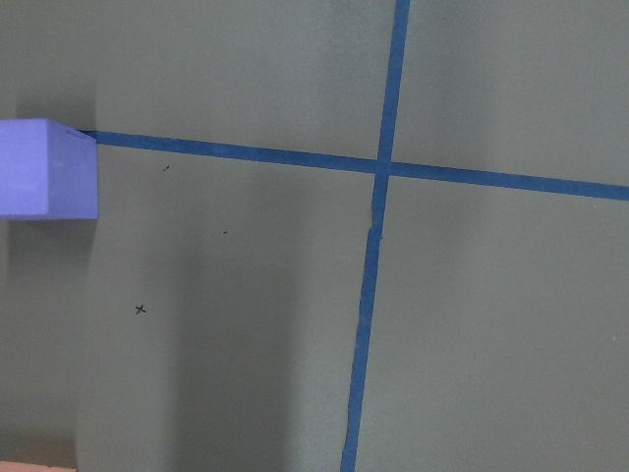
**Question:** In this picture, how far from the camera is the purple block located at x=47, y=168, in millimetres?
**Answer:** 280mm.

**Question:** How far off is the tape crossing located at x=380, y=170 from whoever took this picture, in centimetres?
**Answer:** I'd estimate 33.2cm.

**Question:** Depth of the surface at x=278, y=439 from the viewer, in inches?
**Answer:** About 13.1in from the camera.

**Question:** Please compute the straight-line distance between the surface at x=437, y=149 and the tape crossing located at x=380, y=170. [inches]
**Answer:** About 1.7in apart.

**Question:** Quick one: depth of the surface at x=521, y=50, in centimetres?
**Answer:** It's about 32.9cm away.

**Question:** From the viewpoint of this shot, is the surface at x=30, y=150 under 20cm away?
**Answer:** No.

